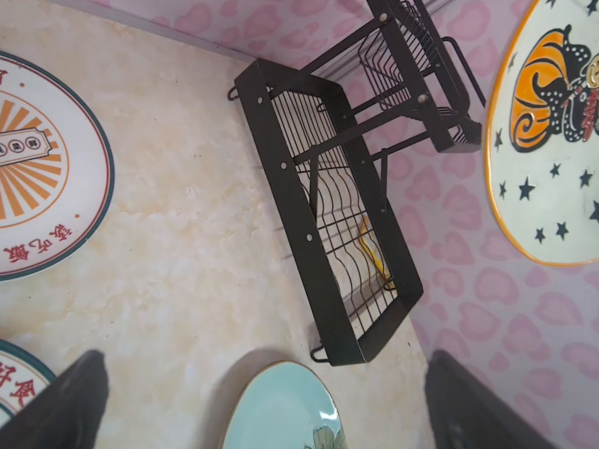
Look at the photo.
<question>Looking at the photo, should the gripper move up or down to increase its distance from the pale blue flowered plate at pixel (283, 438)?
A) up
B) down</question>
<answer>A</answer>
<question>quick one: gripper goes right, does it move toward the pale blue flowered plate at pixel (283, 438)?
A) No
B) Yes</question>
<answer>B</answer>
